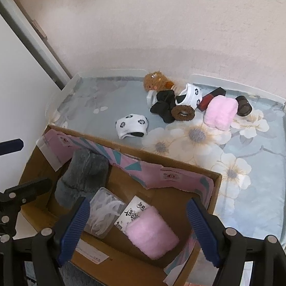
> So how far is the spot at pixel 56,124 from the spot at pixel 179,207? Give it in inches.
About 15.8 inches
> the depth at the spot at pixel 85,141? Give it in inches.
About 9.4 inches
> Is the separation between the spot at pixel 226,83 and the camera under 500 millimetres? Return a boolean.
True
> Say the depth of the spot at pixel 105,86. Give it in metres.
About 0.446 metres
